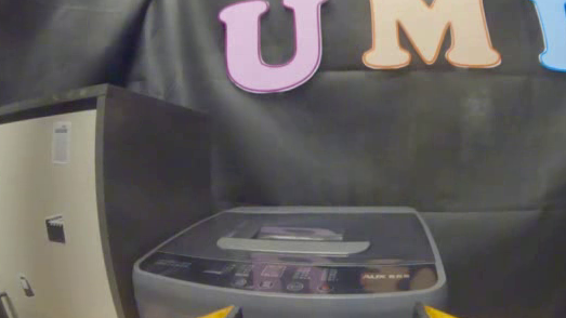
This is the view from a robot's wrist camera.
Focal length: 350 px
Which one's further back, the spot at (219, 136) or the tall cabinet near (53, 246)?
spot at (219, 136)

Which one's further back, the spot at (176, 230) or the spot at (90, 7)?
spot at (90, 7)

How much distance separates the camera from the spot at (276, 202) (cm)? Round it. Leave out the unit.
84

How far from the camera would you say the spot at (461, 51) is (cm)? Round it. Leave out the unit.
72

